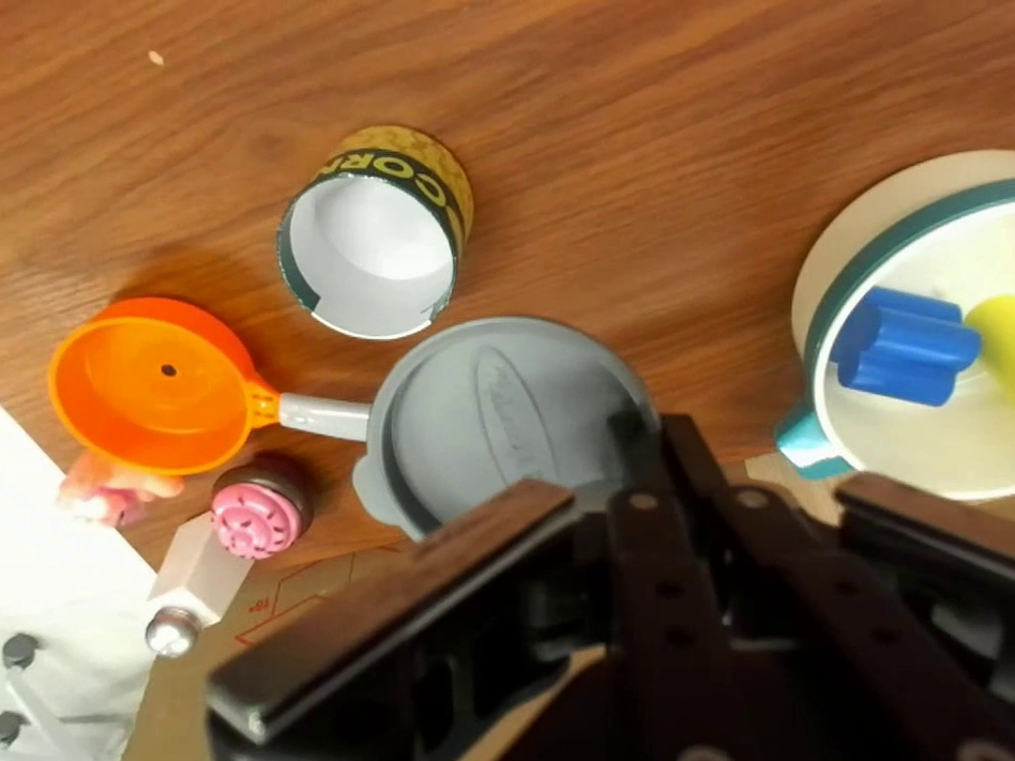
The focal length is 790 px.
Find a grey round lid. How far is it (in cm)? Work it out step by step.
Location: (500, 402)
Endpoints: (369, 450), (635, 375)
Size in the image = sqrt((635 - 369)**2 + (450 - 375)**2) = 276 px
Actual size ~ 6.6 cm
Depth = focal length * actual size / size in the image = 790 * 6.6 / 276 = 18.9 cm
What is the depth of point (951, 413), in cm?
32.7
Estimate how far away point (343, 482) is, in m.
0.411
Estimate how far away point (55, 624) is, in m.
1.799
